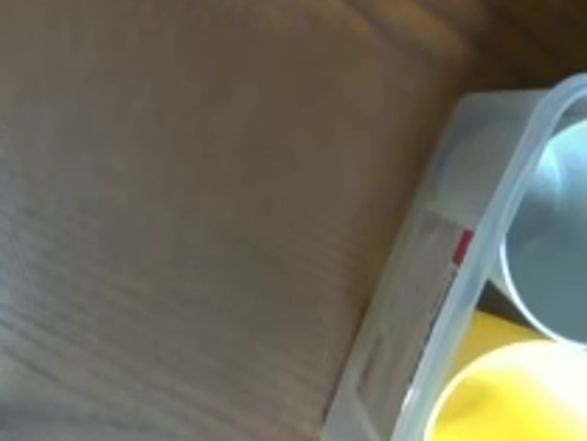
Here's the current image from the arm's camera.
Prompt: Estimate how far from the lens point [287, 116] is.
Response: ~36.6 cm.

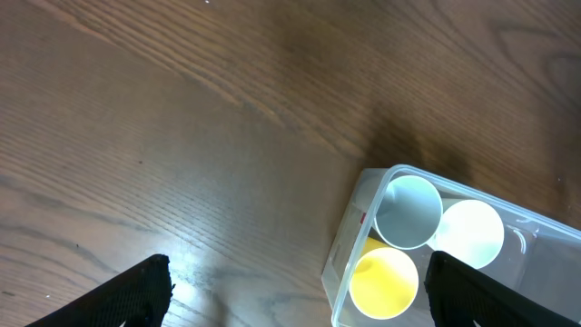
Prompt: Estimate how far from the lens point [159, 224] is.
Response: ~35.6 cm.

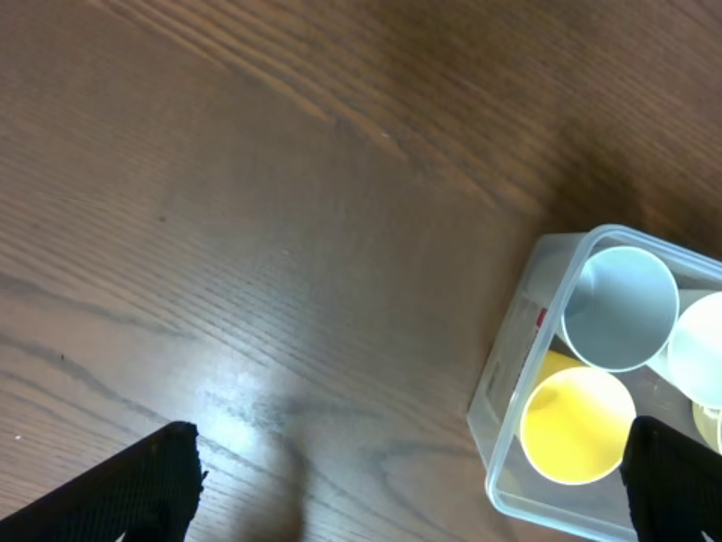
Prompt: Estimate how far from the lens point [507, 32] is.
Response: ~34.4 cm.

